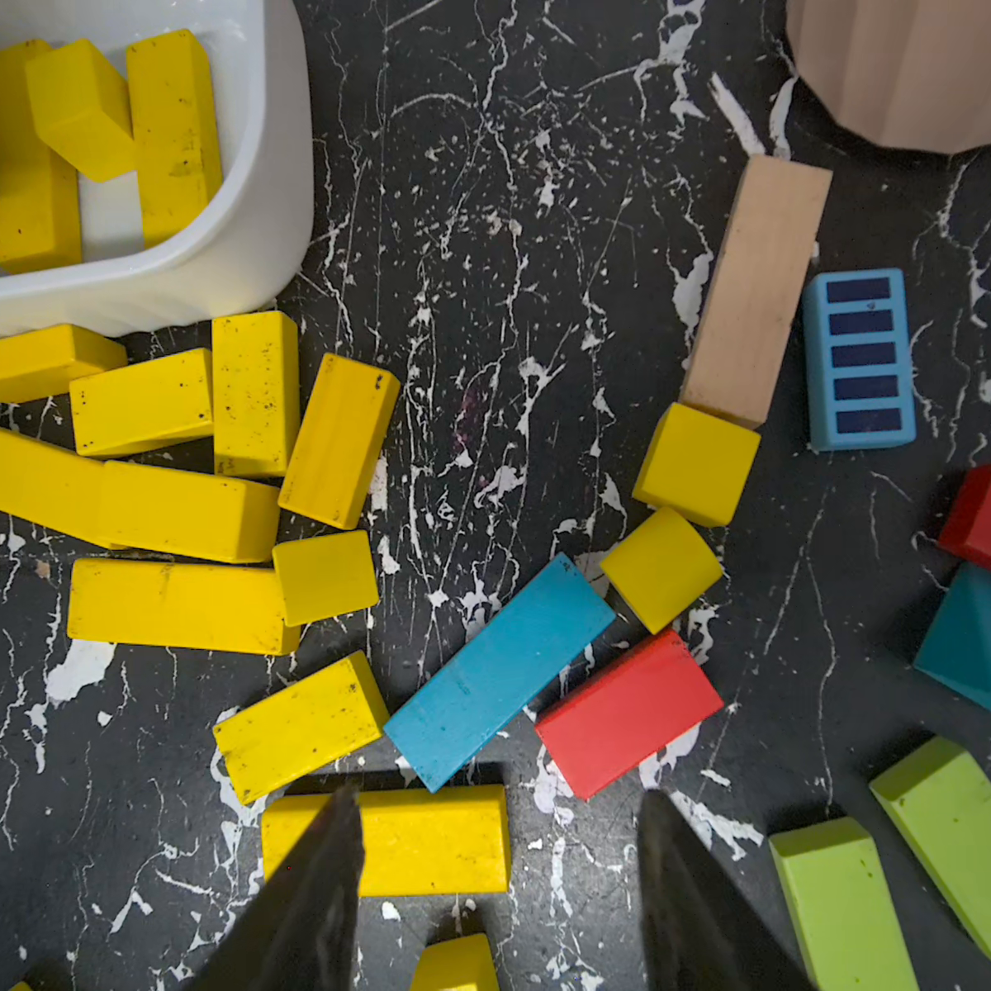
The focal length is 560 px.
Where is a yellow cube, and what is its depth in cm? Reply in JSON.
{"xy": [703, 452], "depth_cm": 18.2}
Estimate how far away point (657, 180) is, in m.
0.22
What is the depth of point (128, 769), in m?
0.23
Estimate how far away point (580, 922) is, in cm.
20.6
